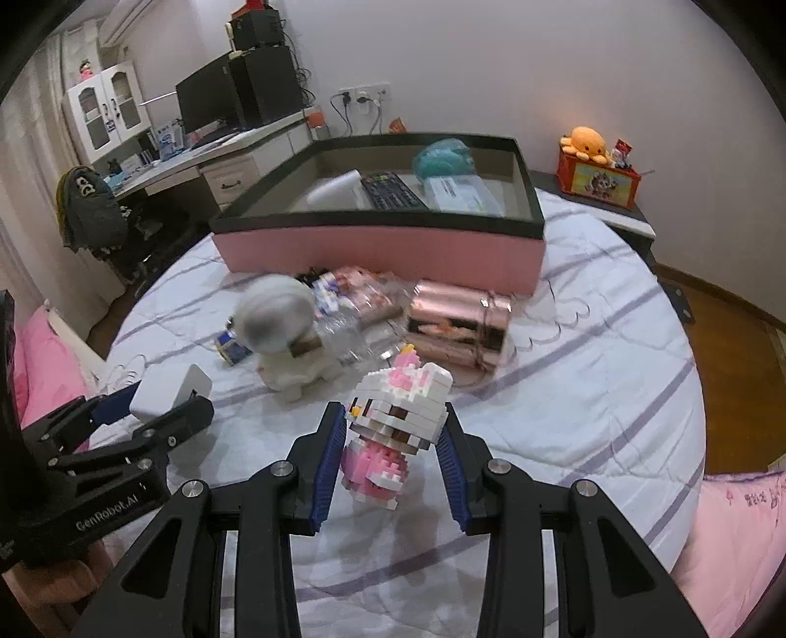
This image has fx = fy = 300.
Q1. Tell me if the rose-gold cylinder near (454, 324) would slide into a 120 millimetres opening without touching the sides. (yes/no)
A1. Yes.

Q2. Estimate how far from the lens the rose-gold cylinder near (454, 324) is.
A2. Approx. 15.1 centimetres.

